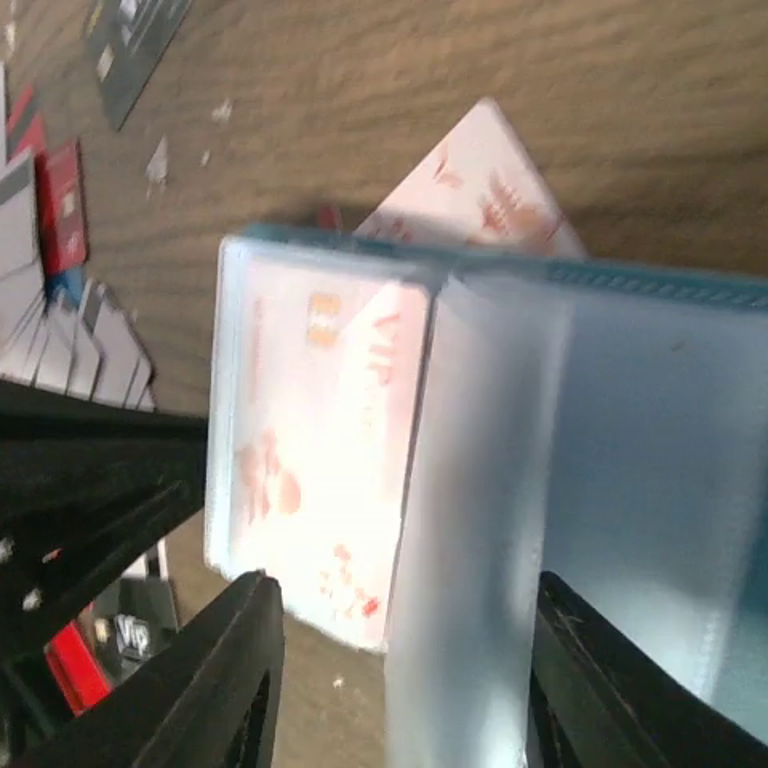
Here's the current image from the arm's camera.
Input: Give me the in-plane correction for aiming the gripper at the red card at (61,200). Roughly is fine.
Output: 15 cm left / 3 cm up.
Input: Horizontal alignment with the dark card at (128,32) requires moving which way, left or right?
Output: Left.
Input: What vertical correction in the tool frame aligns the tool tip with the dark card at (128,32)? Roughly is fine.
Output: 9 cm up.
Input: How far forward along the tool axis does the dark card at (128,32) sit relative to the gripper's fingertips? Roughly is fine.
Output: 19 cm.
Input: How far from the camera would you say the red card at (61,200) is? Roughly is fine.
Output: 28 cm.
